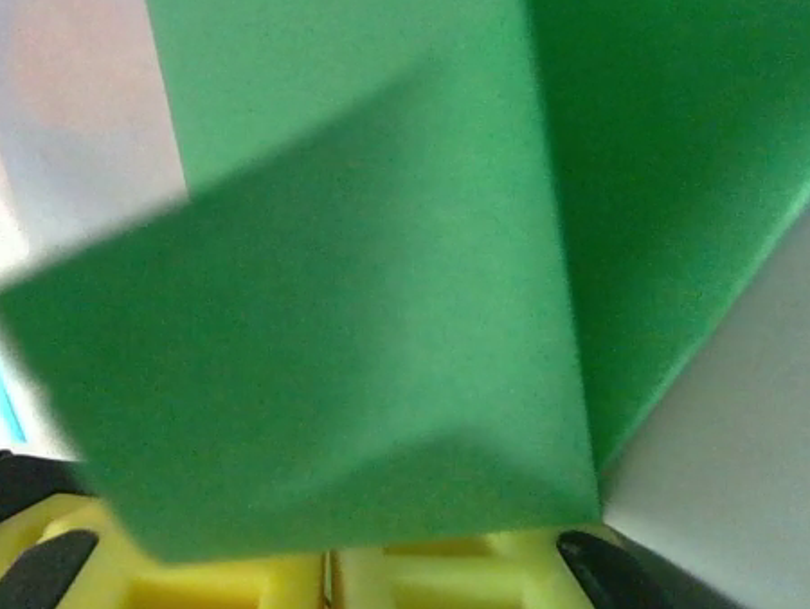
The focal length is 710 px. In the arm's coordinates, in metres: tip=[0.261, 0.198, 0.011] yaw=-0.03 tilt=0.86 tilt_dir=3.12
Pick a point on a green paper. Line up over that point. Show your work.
Green paper: pixel (321, 355)
Spot straight below the gripper: (351, 443)
Gap right in the picture: about 0.014 m (as if seen from straight overhead; perspective puts the point's pixel left of the landing spot)
Gap up in the picture: about 0.033 m
Picture right, in the arm's axes = (cos(yaw), sin(yaw)) = (cos(-0.03), sin(-0.03)) = (1.000, -0.030)
Picture up, in the arm's axes = (-sin(yaw), cos(yaw)) = (0.030, 1.000)
Move = gap right * picture right + gap up * picture up = 0.014 * (1.000, -0.030) + 0.033 * (0.030, 1.000) = (0.015, 0.033) m
New position = tip + move = (0.261, 0.198) + (0.015, 0.033) = (0.276, 0.231) m
Distance to move = sqrt(0.015^2 + 0.033^2) = 0.036 m
Already lined up (within 0.02 m)? 0.036 >= 0.02, so no
